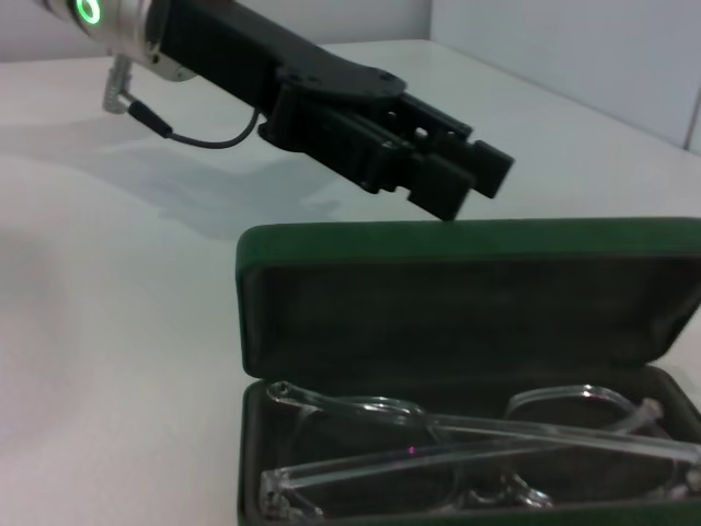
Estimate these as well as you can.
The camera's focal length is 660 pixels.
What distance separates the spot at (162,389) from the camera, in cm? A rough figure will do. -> The depth of the spot at (162,389) is 27 cm.
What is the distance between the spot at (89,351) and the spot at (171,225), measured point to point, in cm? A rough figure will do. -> The real-world distance between the spot at (89,351) and the spot at (171,225) is approximately 12 cm.
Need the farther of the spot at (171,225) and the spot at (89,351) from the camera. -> Between the spot at (171,225) and the spot at (89,351), the one lying at greater depth is the spot at (171,225).
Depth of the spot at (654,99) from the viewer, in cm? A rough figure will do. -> The depth of the spot at (654,99) is 54 cm.
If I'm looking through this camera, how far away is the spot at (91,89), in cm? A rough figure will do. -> The depth of the spot at (91,89) is 58 cm.
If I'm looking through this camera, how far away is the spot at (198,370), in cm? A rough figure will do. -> The camera is separated from the spot at (198,370) by 27 cm.
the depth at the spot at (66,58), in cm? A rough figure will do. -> Judging by eye, the spot at (66,58) is 68 cm from the camera.
